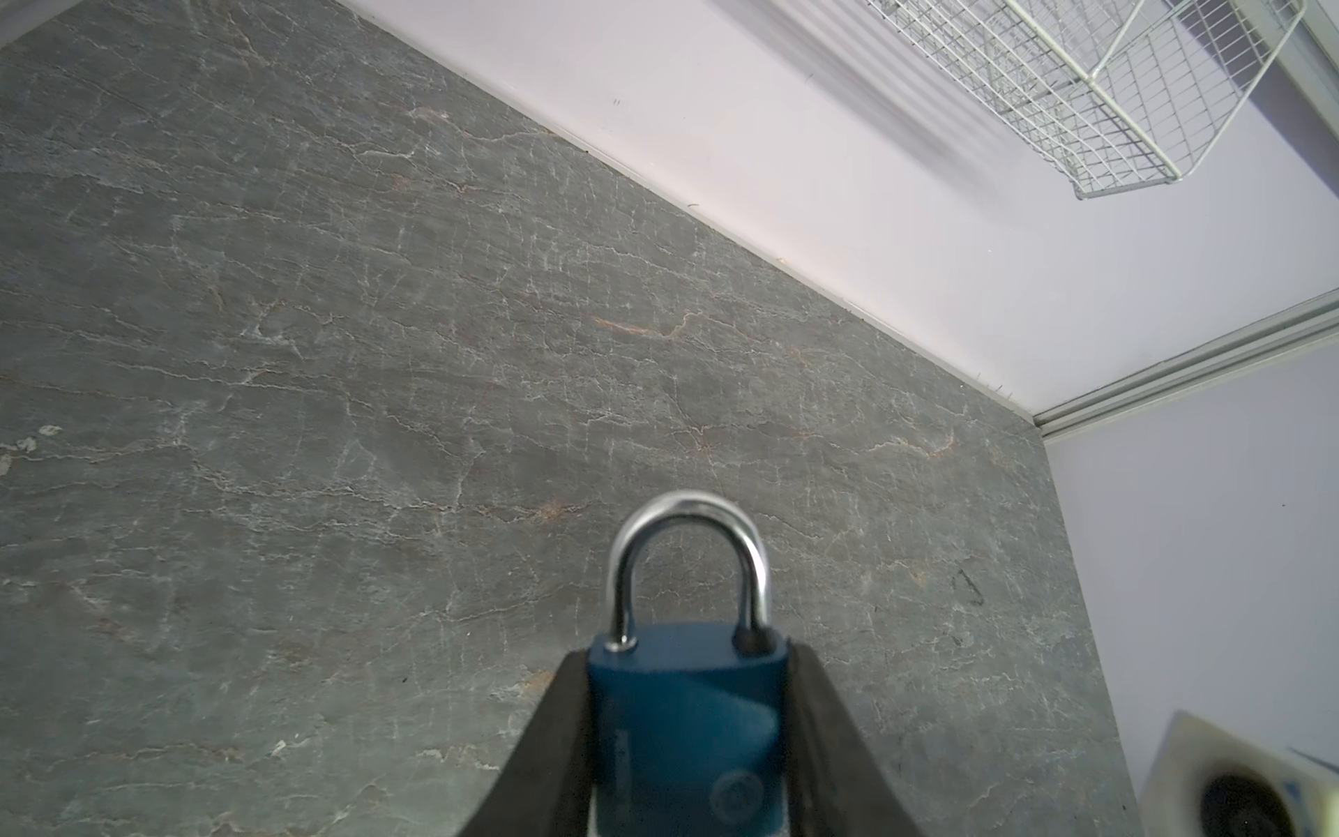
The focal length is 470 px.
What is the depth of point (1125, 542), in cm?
61.4
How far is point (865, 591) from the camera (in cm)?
44.4
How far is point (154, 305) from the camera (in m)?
0.281
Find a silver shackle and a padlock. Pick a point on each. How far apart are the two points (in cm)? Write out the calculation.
Silver shackle: at (681, 507), depth ≈ 9.0 cm
Padlock: at (690, 681), depth ≈ 8.2 cm
Difference across the image ≈ 2.7 cm
Depth difference = 9.0 - 8.2 = 0.8 cm
Straight-line distance = sqrt(difference across the image^2 + depth difference^2) = sqrt(2.7^2 + 0.8^2) = 2.8 cm
